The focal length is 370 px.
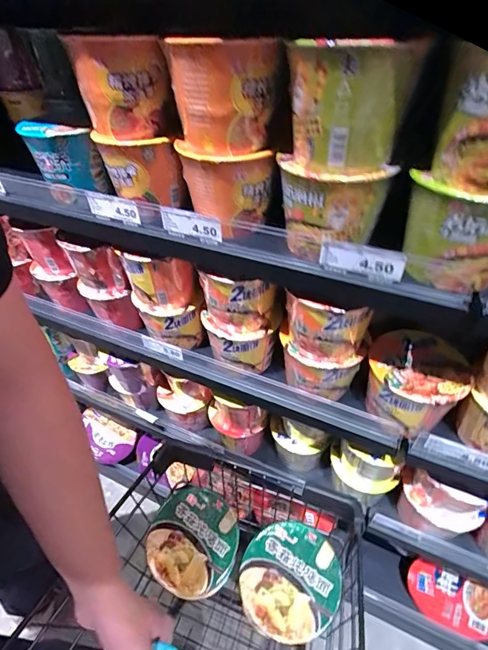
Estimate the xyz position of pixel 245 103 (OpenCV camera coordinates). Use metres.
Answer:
(0.002, -0.230, 0.379)

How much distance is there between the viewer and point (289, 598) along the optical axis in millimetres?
477

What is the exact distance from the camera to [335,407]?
580 mm

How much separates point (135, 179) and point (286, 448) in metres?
0.575

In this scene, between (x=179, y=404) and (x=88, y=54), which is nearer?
(x=88, y=54)

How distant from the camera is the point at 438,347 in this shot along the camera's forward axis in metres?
0.544

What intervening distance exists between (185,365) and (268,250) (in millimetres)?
320

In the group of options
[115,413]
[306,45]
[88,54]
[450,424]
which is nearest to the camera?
[306,45]

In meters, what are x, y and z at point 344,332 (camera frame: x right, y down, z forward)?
(0.131, 0.010, 0.479)

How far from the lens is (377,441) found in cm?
56.6

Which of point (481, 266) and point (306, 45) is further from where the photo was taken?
point (481, 266)

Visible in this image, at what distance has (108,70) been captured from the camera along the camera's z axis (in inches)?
16.10

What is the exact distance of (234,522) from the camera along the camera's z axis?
53.6 cm

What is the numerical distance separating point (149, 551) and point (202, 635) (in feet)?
0.761

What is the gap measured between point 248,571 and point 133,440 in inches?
26.42

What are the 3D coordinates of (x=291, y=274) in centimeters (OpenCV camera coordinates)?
(5.7, -6.1, 44.2)

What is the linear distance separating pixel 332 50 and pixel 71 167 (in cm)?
40.4

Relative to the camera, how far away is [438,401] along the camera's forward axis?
1.557ft

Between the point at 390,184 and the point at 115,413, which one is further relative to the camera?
the point at 115,413

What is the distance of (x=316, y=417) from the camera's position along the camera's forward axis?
23.61 inches

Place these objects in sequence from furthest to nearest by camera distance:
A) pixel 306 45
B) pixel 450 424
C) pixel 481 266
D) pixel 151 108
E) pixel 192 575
pixel 450 424 > pixel 192 575 > pixel 151 108 > pixel 481 266 > pixel 306 45

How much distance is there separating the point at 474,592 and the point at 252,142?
959 millimetres

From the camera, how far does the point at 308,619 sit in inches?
18.11
